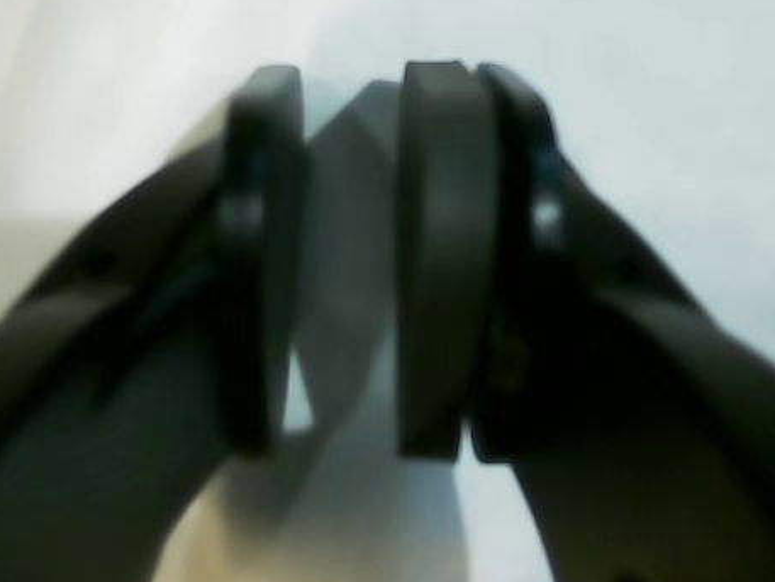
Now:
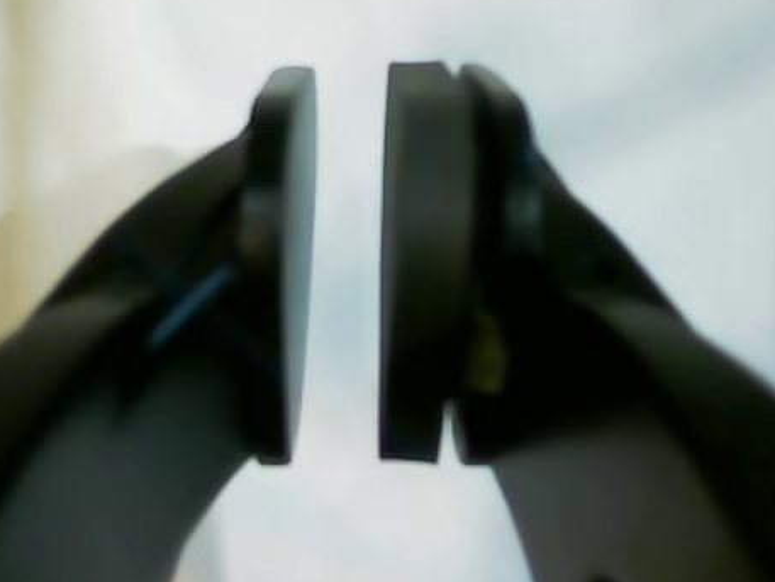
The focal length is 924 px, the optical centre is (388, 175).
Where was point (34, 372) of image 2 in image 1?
on the gripper
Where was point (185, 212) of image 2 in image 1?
on the gripper
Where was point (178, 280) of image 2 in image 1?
on the gripper
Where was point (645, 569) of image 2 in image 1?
on the gripper
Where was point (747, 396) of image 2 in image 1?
on the gripper
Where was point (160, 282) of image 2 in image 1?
on the gripper
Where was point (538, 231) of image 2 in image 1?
on the gripper
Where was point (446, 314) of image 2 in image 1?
on the gripper
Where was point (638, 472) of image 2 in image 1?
on the gripper
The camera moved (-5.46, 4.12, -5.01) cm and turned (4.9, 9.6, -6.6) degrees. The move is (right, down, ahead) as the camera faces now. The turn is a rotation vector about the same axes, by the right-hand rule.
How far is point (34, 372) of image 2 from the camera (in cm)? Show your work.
Match in image 1: it moves with the camera, so can't triangulate
Depth ≈ 7.2 cm
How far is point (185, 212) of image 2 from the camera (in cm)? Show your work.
Match in image 1: it moves with the camera, so can't triangulate
Depth ≈ 9.4 cm
